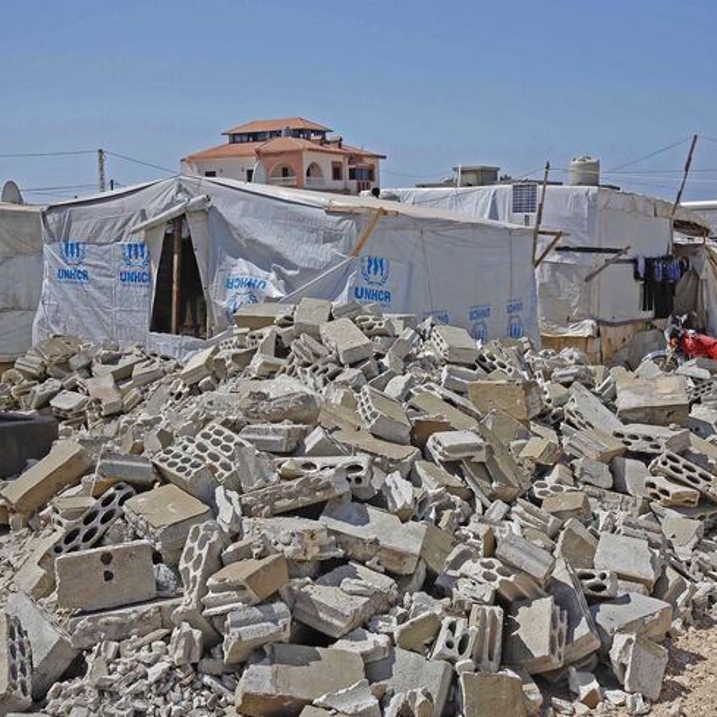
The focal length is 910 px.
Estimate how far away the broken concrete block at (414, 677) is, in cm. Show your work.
Edge pixels: (367, 663), (447, 703)
True span ~ 36.1 cm
Span in the image = sqrt((447 - 367)**2 + (703 - 663)**2) = 89 px
Distance from the camera = focal length * true span / span in the image = 910 * 36.1 / 89 = 369.1 cm
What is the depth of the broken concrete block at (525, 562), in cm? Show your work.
Edge pixels: (496, 541), (552, 572)
True span ~ 29.6 cm
Span in the image = sqrt((552 - 496)**2 + (572 - 541)**2) = 64 px
Distance from the camera = focal length * true span / span in the image = 910 * 29.6 / 64 = 420.9 cm
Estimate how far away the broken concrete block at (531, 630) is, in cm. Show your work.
Edge pixels: (536, 599), (536, 674)
True span ~ 33.0 cm
Span in the image = 674 - 599 = 75 px
Distance from the camera = focal length * true span / span in the image = 910 * 33.0 / 75 = 400.4 cm
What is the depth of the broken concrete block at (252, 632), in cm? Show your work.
Edge pixels: (222, 642), (291, 619)
True span ~ 29.0 cm
Span in the image = sqrt((291 - 222)**2 + (642 - 619)**2) = 73 px
Distance from the camera = focal length * true span / span in the image = 910 * 29.0 / 73 = 361.5 cm
